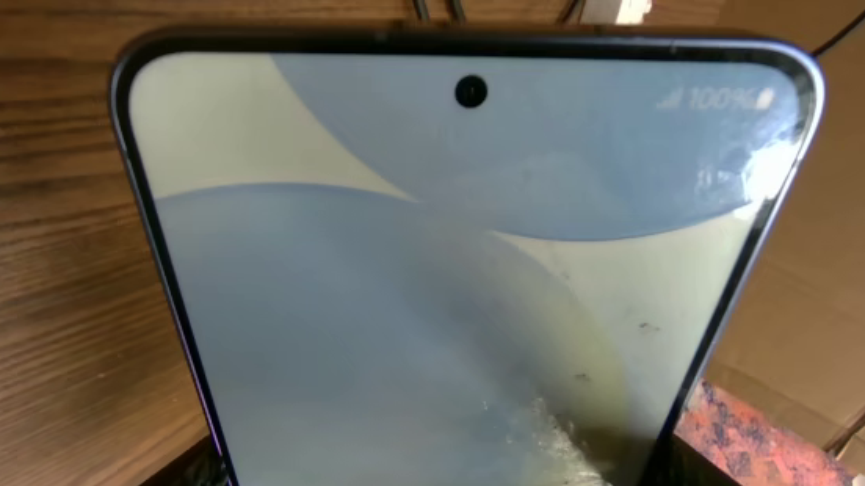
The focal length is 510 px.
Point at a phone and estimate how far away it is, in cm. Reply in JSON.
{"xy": [458, 206], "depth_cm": 6.1}
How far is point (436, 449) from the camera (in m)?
0.085
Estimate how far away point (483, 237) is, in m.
0.064
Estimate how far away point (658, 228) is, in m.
0.063
